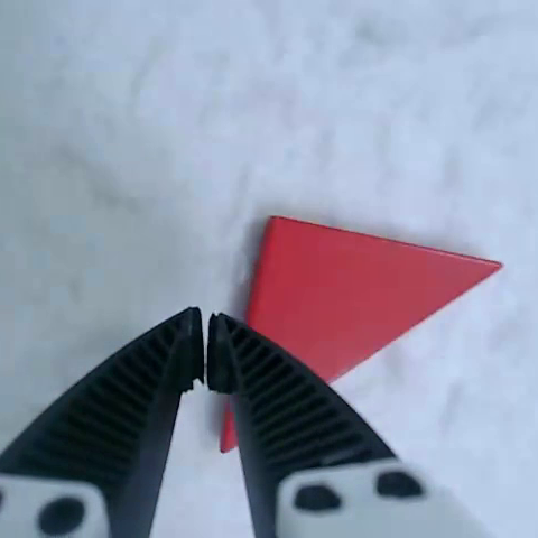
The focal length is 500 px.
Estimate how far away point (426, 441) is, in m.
0.148
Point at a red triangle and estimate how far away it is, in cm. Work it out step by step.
Location: (342, 303)
Edges: (357, 363), (383, 238)
Apparent size = sqrt((383 - 357)^2 + (363 - 238)^2) = 128 px
Actual size: about 3.7 cm
Depth = focal length * actual size / apparent size = 500 * 3.7 / 128 = 14.5 cm
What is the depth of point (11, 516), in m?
0.070
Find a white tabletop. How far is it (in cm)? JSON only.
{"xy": [40, 136], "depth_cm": 14.4}
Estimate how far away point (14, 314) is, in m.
0.144
